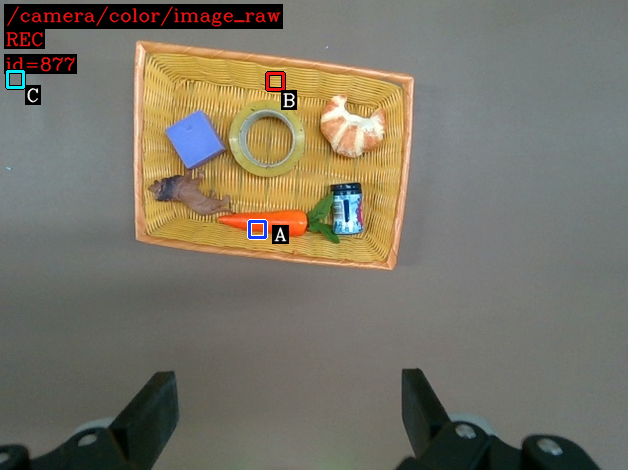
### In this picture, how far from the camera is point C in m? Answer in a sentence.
Point C sits about 0.595 m away.

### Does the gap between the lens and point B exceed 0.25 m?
yes

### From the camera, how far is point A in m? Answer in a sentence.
Point A sits about 0.610 m away.

